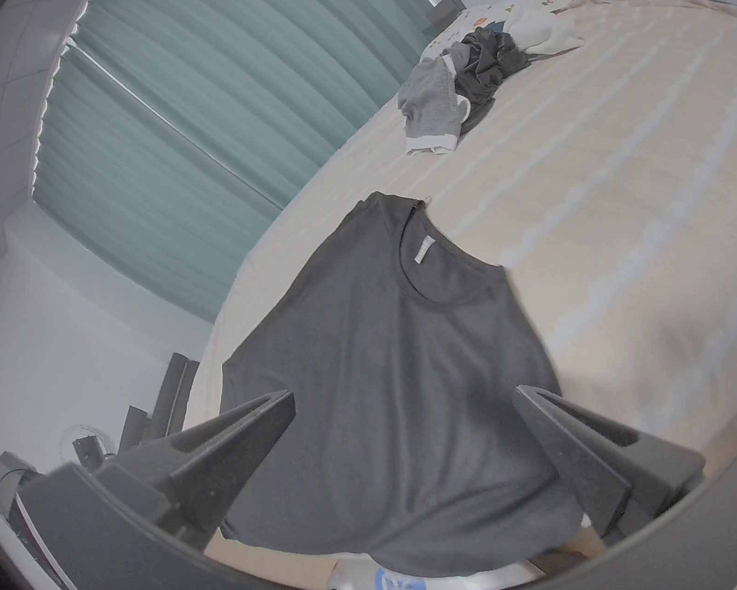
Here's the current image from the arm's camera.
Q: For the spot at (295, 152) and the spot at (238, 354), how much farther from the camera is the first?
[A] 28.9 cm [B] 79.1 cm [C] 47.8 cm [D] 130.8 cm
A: B
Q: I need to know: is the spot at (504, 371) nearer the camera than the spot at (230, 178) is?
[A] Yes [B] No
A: A
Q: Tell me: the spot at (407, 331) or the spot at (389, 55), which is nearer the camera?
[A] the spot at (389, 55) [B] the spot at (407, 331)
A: B
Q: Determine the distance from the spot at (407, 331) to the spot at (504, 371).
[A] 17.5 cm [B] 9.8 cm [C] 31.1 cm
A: B
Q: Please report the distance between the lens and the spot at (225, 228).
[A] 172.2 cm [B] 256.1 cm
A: A
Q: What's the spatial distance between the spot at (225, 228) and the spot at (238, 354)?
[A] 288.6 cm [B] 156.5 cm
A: B
